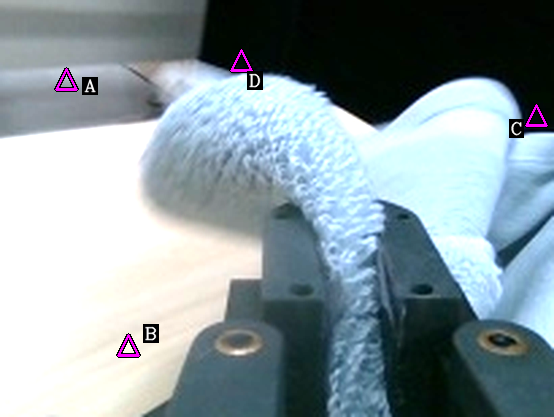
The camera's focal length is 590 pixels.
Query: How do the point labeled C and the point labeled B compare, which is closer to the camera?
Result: Of the two, the point labeled C and the point labeled B, the one nearest the camera is the point labeled B.
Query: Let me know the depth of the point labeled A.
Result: The point labeled A has a depth from the camera of 221.1 centimeters.
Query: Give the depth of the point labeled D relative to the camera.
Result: From the look of it, the point labeled D is 154.9 centimeters from the camera.
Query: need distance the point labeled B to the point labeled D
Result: The distance of the point labeled B from the point labeled D is about 130.6 centimeters.
